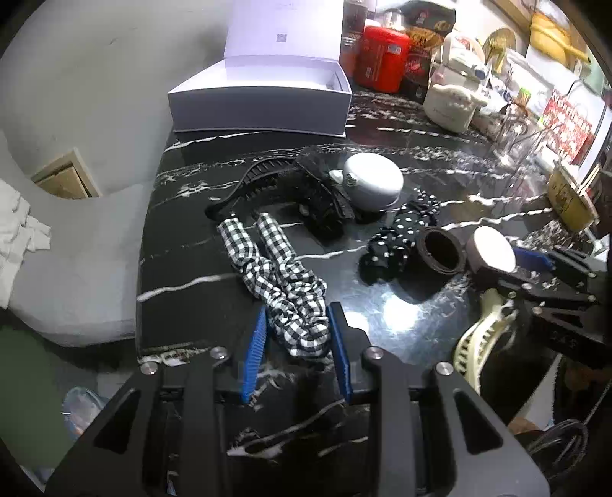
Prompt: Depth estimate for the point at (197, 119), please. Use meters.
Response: I'd estimate 0.243 m.

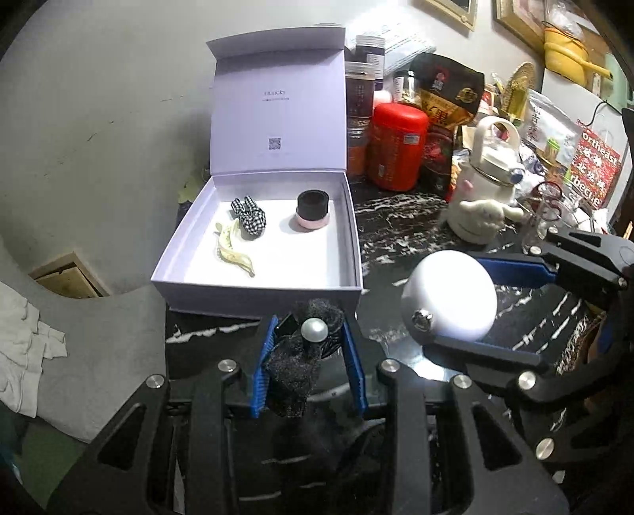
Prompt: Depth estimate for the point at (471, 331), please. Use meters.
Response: I'd estimate 0.084 m.

